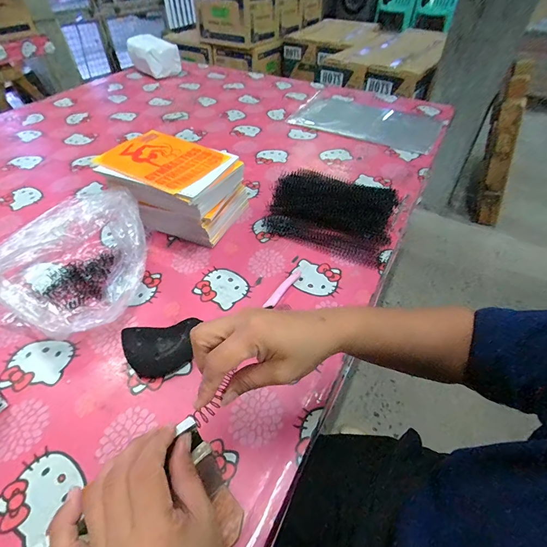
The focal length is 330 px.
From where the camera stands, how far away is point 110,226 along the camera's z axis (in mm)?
469

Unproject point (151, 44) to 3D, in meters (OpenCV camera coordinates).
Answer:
(-0.423, -0.796, 1.137)

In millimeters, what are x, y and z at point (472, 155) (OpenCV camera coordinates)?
(1127, -672, 1858)

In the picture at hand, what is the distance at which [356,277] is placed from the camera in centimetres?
54.6

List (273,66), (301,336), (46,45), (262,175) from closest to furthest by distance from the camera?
(301,336), (262,175), (46,45), (273,66)

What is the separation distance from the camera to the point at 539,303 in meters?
1.705

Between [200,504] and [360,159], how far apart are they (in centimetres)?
78.8

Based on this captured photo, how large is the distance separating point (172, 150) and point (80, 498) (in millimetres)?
541

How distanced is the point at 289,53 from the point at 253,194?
1999mm

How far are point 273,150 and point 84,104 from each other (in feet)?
2.237

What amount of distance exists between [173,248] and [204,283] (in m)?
0.106

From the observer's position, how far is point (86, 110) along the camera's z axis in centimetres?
102.1

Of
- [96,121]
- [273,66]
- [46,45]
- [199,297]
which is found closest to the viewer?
[199,297]

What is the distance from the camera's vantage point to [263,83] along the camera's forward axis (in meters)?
1.181

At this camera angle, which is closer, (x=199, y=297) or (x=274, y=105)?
(x=199, y=297)

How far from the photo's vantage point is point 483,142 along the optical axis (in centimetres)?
177.5

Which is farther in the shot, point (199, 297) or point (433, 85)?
point (433, 85)

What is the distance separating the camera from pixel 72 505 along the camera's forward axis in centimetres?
19.7

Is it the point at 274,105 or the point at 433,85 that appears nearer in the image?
the point at 274,105

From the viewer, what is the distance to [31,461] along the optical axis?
14.03 inches

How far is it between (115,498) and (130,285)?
0.317 meters

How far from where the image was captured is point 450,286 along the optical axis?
5.373 feet

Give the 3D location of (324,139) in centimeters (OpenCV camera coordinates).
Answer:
(13.9, -36.2, 88.3)
